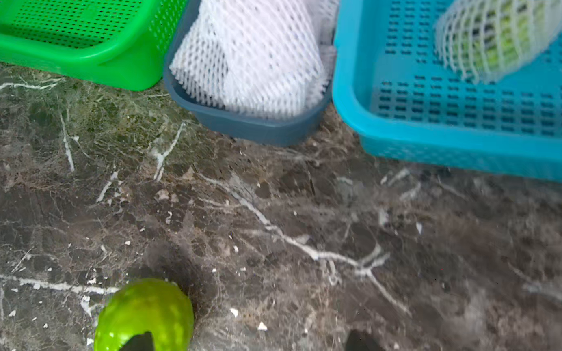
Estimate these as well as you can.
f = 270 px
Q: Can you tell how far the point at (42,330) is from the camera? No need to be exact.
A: Around 24cm
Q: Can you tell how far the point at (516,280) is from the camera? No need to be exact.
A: Around 25cm
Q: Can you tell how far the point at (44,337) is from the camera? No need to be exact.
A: Around 24cm
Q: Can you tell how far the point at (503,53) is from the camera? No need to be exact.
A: Around 26cm
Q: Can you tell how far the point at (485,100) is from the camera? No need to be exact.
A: Around 30cm
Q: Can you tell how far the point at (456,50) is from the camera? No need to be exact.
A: Around 28cm
